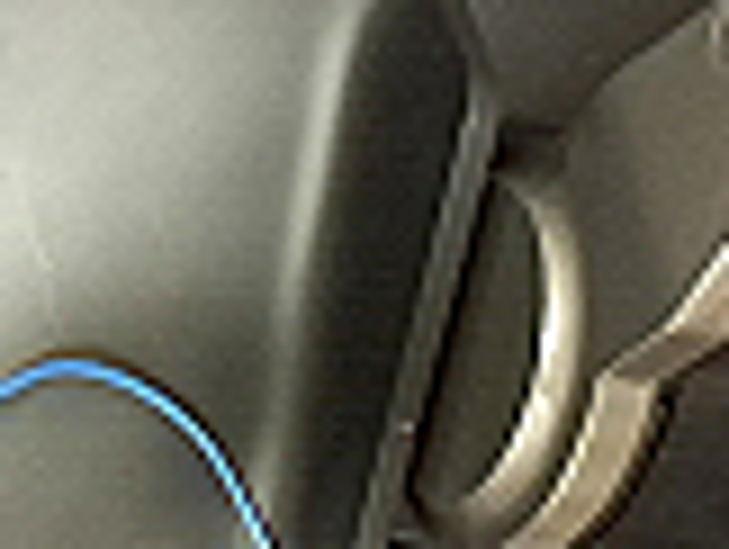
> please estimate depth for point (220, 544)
0.259 m
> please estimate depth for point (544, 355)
0.207 m
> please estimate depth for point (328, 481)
0.258 m
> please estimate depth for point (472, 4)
0.318 m
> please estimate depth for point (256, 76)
0.260 m
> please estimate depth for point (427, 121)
0.249 m
